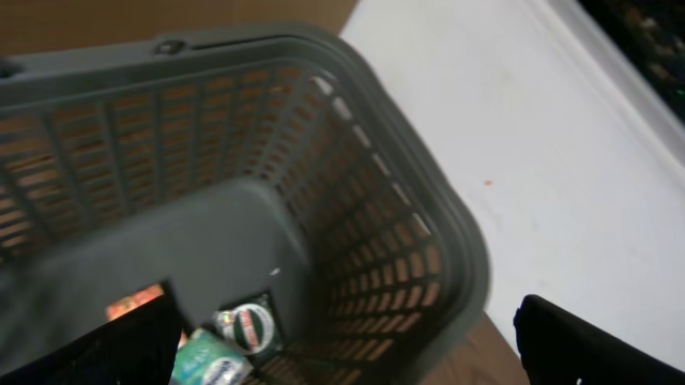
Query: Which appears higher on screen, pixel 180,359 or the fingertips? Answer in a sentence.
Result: The fingertips are higher in the camera image.
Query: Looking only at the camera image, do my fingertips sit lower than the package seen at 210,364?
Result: No.
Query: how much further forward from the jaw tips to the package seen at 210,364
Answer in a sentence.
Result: The remaining forward travel before the fingers are even with the package seen at 210,364 is 16.6 centimeters.
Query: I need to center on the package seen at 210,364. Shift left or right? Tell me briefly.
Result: The package seen at 210,364 lies to the gripper's left.
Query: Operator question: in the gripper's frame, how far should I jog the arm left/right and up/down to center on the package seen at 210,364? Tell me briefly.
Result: You'd move 13.5 centimeters left and 23.7 centimeters down.
